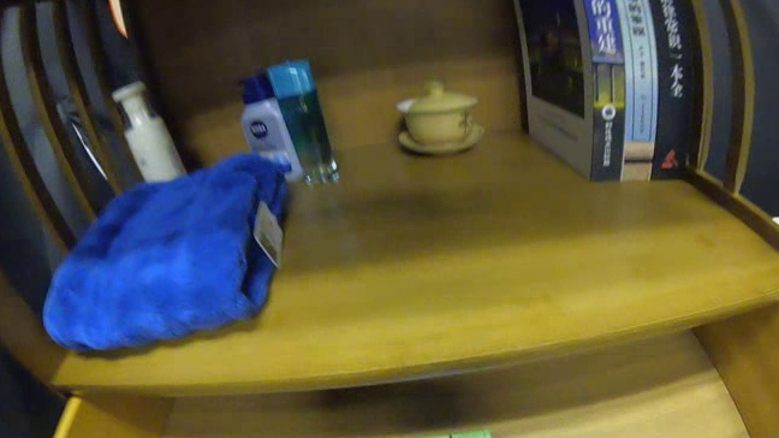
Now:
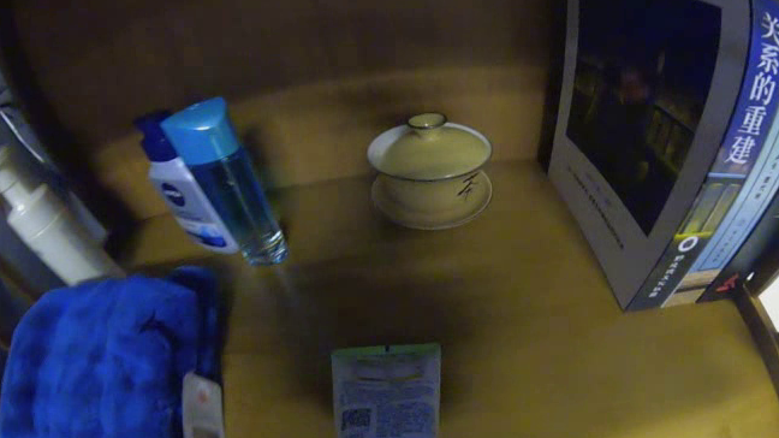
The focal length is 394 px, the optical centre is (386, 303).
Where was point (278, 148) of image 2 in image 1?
[333, 121]
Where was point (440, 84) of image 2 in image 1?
[445, 73]
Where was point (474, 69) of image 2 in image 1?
[457, 61]
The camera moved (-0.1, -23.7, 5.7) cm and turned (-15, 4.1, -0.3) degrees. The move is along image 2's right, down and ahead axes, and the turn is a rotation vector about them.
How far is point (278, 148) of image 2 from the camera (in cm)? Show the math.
Same point in image 1: (333, 121)
Lens distortion: too large to triangulate
Depth by eye ≈ 31.5 cm
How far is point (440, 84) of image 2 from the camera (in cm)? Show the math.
Same point in image 1: (445, 73)
Lens distortion: too large to triangulate
Depth by eye ≈ 26.5 cm
